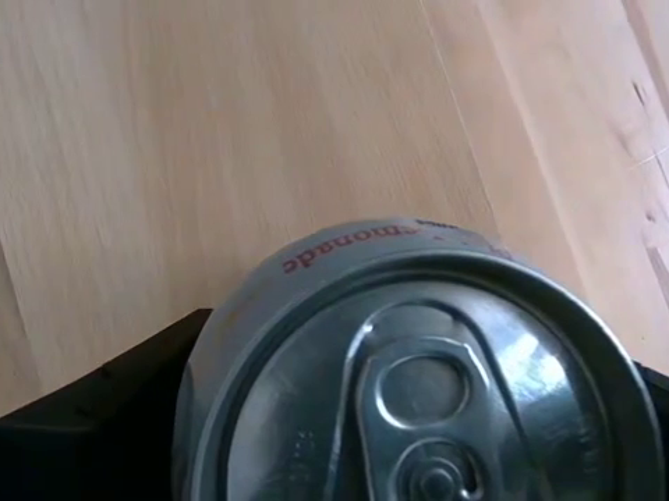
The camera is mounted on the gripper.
How far away does the surface at (643, 255) sit from the point where this was shot? Answer in cm. Leave out the unit.

25.8

If I'm looking through this camera, how far away is the surface at (151, 31)? Answer in cm. Leave out the unit.

18.6

Please report the distance between the lens and the surface at (52, 292). Answer in cm. Leave out the unit.

17.1

If you measured straight from the surface at (152, 50) to the surface at (120, 338) with a ruler, what would you get? Answer in cm. Leave out the unit.

11.9

Distance of the surface at (611, 73) relative to the surface at (56, 49)? Answer in cm. Leave out the unit.

29.0

